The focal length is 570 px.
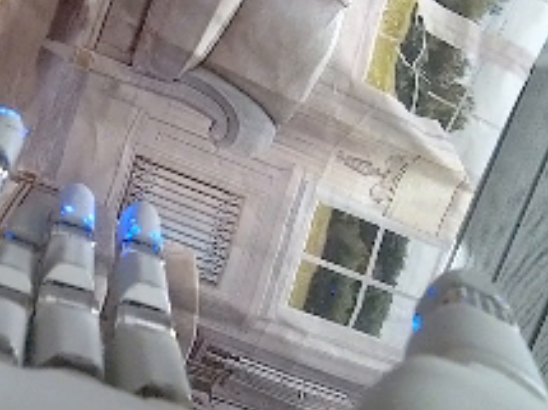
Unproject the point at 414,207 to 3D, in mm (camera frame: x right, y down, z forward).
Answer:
(216, 6, 1041)

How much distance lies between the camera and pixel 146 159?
84.9 cm

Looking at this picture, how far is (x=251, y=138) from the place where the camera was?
0.91 m

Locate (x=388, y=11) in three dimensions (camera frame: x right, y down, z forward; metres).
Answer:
(0.150, -0.257, 0.911)

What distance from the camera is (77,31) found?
738 millimetres

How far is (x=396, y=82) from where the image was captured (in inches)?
36.86

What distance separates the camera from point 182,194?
0.87 meters

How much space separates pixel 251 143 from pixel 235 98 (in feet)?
0.26

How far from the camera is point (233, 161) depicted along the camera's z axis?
904 mm

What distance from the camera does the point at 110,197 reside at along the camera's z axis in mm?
827

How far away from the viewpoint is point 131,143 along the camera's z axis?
838 millimetres

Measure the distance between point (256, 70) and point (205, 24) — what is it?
0.10 meters

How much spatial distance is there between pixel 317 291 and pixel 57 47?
0.54 m

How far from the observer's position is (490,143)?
107.3cm

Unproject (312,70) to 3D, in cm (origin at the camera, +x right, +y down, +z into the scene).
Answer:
(4.3, -17.5, 85.6)
